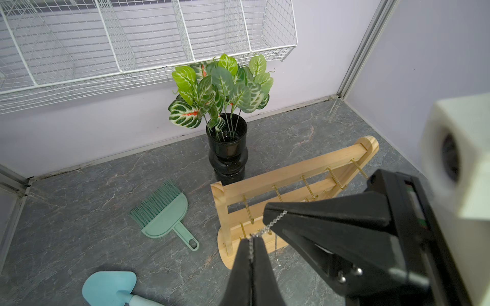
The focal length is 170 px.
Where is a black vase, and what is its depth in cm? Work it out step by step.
Location: (228, 152)
Edges: (209, 150), (246, 147)
Apparent span = √((246 − 209)² + (150 − 147)²) = 37 px
True span ≈ 8.4 cm
Depth = focal length × true span ÷ apparent span = 170 × 8.4 ÷ 37 = 38.6 cm
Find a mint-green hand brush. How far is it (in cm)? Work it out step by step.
Location: (160, 212)
Edges: (149, 196), (194, 250)
Apparent span = √((194 − 149)² + (250 − 196)²) = 70 px
True span ≈ 18.5 cm
Depth = focal length × true span ÷ apparent span = 170 × 18.5 ÷ 70 = 44.9 cm
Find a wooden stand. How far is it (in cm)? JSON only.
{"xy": [342, 163], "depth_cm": 23.6}
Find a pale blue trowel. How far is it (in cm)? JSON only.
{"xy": [108, 286], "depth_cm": 34.4}
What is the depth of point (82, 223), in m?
0.428
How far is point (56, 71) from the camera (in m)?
0.369
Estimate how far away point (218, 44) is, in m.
0.457
